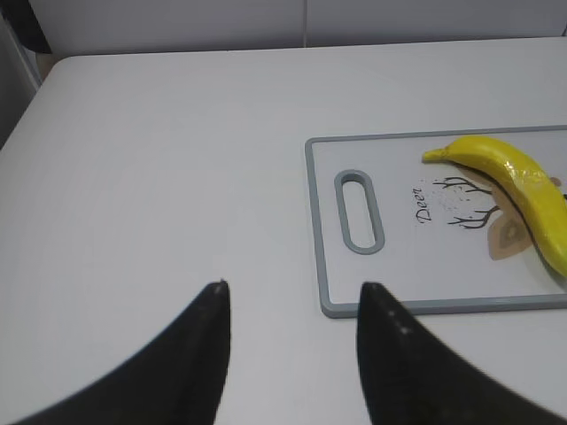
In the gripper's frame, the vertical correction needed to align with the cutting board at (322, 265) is 12.6 cm down.
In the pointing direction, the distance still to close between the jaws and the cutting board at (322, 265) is 25.5 cm.
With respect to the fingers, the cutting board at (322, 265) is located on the right.
